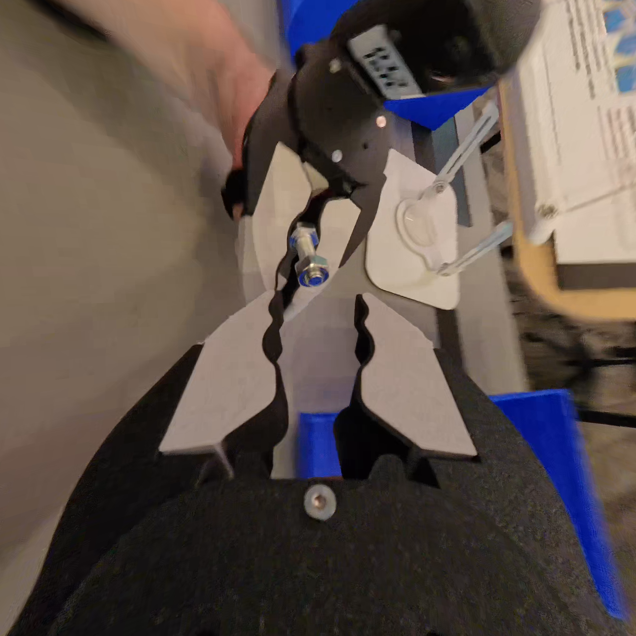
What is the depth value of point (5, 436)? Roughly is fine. ~18cm
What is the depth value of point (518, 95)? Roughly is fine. ~22cm
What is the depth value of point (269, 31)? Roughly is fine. ~34cm
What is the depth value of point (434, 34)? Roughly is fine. ~10cm
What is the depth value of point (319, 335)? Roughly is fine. ~30cm
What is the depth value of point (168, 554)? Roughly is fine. ~4cm
